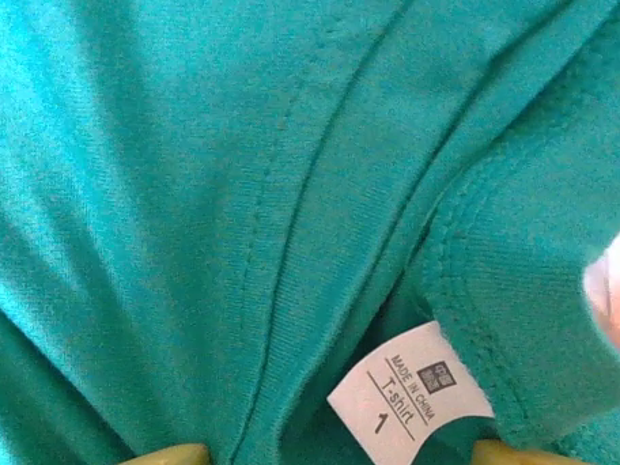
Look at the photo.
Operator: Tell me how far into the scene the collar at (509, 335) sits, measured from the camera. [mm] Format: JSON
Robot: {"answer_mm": 76}
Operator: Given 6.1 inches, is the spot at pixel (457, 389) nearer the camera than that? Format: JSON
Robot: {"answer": true}
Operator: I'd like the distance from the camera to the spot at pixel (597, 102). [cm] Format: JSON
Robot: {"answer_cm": 7.6}
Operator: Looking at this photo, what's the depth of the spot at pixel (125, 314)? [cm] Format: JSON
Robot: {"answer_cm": 8.7}
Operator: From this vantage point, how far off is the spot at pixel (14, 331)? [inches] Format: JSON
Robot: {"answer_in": 3.5}
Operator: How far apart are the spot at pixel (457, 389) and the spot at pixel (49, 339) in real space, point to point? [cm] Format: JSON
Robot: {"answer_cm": 6.5}
